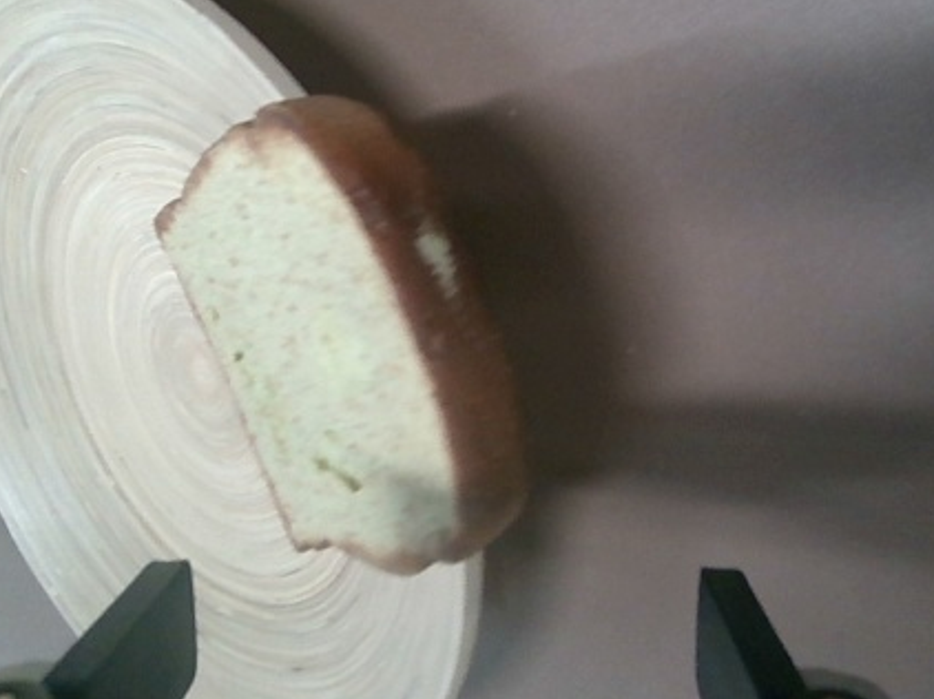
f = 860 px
From the wrist cam's point of view, where is the bread @ column 348, row 385 relative to the gripper's aim, horizontally and vertically?
Options: left by 2.5 centimeters and up by 3.2 centimeters | left by 2.5 centimeters and down by 3.2 centimeters | right by 2.5 centimeters and up by 3.2 centimeters | right by 2.5 centimeters and down by 3.2 centimeters
left by 2.5 centimeters and up by 3.2 centimeters
What forward distance along the gripper's pointing direction separates the fingertips from the bread @ column 348, row 385?
Options: 3.1 centimeters | 6.4 centimeters
3.1 centimeters
